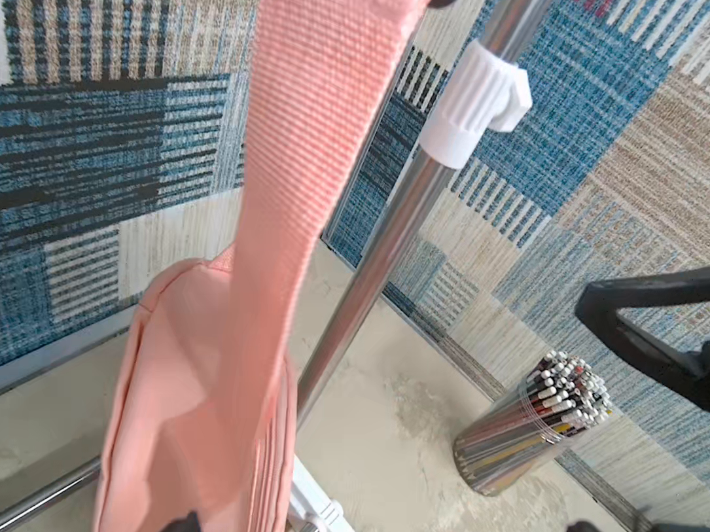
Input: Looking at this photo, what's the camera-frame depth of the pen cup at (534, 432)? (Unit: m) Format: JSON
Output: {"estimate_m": 0.48}
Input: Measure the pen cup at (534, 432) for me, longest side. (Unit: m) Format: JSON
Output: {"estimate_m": 0.21}
